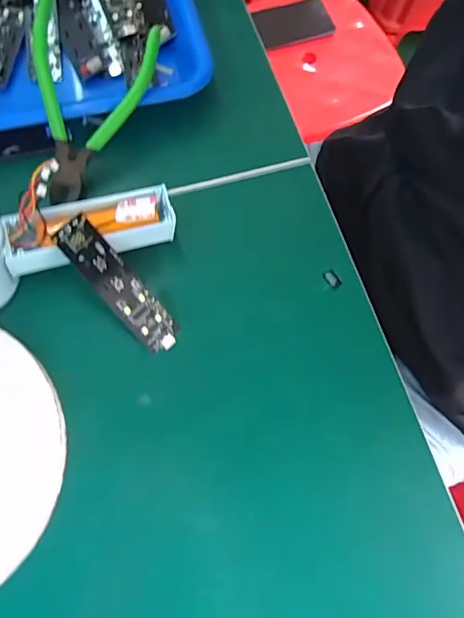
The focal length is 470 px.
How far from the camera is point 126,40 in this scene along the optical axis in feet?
1.11

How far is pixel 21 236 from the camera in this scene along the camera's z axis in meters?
0.26

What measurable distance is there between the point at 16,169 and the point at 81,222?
101 millimetres

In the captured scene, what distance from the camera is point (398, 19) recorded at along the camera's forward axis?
128.8cm

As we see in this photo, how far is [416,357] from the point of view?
45.6 cm

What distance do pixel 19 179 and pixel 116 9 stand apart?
5.69 inches

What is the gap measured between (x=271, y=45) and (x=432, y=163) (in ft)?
1.74

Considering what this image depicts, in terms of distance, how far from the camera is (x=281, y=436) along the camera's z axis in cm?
74.1

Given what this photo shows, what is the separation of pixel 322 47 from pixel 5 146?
622 millimetres

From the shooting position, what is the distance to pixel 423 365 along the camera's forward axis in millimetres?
453

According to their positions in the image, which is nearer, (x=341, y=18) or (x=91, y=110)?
(x=91, y=110)

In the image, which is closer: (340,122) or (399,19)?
(340,122)

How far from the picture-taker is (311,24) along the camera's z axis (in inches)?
30.12

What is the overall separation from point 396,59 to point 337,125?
0.15m

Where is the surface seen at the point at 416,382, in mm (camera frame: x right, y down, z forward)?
(172, 69, 455)

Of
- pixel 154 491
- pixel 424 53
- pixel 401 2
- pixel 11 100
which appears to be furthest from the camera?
pixel 401 2

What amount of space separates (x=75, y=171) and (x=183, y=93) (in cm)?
8.9

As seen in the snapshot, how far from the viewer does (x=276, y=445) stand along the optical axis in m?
0.74

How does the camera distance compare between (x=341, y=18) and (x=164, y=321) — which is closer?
(x=164, y=321)

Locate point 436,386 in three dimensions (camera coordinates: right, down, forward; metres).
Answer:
(0.188, 0.072, 0.451)

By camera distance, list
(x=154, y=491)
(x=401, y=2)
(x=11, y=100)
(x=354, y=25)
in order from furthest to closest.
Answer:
(x=401, y=2), (x=354, y=25), (x=154, y=491), (x=11, y=100)

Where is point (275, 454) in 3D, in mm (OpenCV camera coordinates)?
(65, 224, 739)

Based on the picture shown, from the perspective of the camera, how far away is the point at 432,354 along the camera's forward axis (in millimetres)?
447
